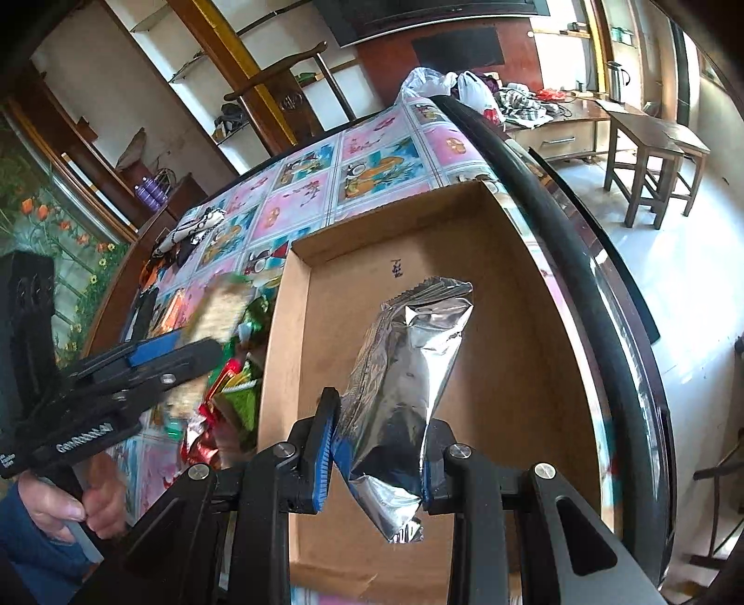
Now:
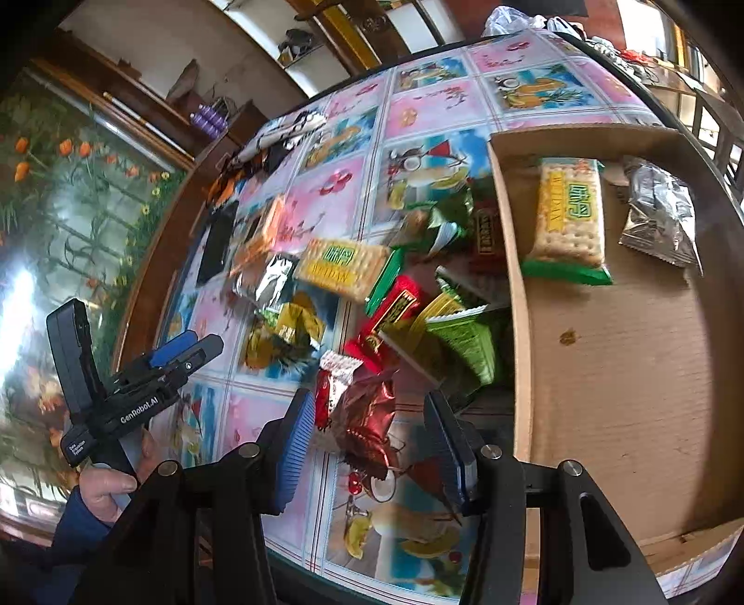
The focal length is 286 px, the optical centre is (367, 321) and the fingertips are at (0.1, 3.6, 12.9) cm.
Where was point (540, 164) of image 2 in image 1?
[346, 251]
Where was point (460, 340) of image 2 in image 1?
[238, 403]
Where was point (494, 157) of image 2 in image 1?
[293, 261]
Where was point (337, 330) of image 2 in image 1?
[199, 397]
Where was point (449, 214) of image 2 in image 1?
[254, 315]
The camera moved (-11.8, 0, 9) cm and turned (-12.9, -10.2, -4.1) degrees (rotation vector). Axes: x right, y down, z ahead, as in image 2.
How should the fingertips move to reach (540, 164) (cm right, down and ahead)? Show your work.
Same point in image 1: (346, 251)
Lens distortion: too large to triangulate
Depth by eye ≈ 16.9 cm
Right of the camera ≈ 13.6 cm
Down from the camera ≈ -12.3 cm
From the fingertips = (right, down, depth) - fingertips = (13.6, -12.3, 16.9) - (0.1, 3.6, 12.9) = (13.5, -15.9, 4.0) cm
Between the fingers? no
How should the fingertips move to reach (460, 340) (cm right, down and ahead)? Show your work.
Same point in image 1: (238, 403)
Lens distortion: too large to triangulate
Depth by eye ≈ 14.8 cm
Right of the camera ≈ 5.0 cm
Down from the camera ≈ 1.1 cm
From the fingertips = (right, down, depth) - fingertips = (5.0, 1.1, 14.8) - (0.1, 3.6, 12.9) = (4.9, -2.5, 1.9) cm
Between the fingers? no
